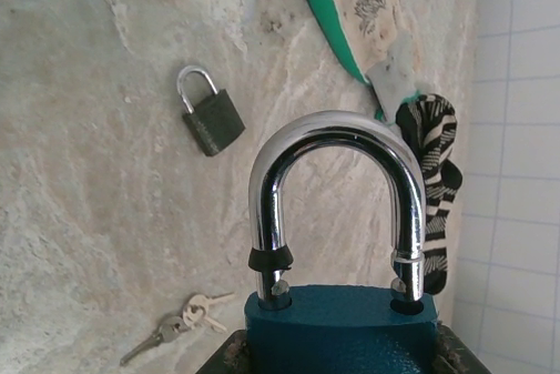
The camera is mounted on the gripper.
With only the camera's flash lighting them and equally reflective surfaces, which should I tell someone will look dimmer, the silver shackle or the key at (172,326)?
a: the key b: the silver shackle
a
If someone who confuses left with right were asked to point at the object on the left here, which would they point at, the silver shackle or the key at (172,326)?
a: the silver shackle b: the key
a
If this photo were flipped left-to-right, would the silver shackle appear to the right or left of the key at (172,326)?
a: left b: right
a
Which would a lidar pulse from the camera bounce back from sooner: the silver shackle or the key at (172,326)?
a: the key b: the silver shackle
b
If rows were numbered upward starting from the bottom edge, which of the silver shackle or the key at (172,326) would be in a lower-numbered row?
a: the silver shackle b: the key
b
